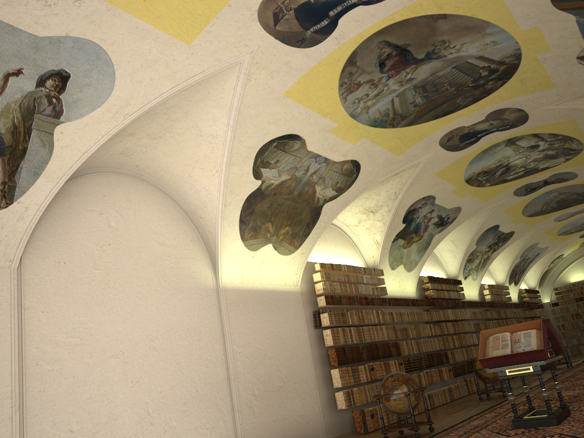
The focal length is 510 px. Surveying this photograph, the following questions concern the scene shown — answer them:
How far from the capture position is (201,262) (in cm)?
1196

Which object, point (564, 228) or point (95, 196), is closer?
point (95, 196)

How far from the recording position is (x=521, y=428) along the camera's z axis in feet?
31.9

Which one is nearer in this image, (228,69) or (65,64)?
(65,64)

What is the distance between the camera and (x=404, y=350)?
17.2 metres

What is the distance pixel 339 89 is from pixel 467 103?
390 centimetres

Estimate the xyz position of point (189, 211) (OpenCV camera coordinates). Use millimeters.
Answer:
(-2443, -412, 12068)

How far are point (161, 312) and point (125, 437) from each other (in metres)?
2.51

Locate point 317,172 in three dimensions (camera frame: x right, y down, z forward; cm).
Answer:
(67, -147, 1313)

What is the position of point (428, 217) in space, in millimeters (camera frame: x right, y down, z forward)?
(5080, -452, 18885)

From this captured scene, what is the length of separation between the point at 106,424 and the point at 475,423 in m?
7.97

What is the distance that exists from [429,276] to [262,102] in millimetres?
13163

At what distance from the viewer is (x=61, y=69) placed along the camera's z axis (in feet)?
25.3

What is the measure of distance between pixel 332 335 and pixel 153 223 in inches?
238

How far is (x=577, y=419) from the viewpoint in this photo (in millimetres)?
9672

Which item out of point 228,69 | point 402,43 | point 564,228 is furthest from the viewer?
point 564,228

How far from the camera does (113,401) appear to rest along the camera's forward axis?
9162 millimetres

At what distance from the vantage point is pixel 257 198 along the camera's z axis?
12315 mm

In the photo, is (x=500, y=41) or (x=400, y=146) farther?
(x=400, y=146)

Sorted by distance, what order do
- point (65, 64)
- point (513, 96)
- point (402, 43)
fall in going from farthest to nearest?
point (513, 96) → point (402, 43) → point (65, 64)

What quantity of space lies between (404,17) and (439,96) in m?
3.42

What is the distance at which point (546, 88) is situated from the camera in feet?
39.8

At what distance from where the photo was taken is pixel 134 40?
7889mm
